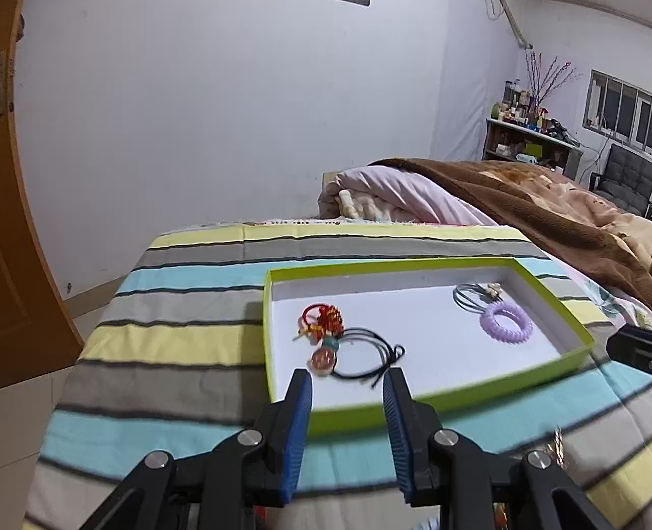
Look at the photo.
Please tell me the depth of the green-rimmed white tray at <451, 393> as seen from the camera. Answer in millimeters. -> 170
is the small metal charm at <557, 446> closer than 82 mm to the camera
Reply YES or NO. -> NO
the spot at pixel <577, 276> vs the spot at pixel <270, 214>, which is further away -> spot at pixel <270, 214>
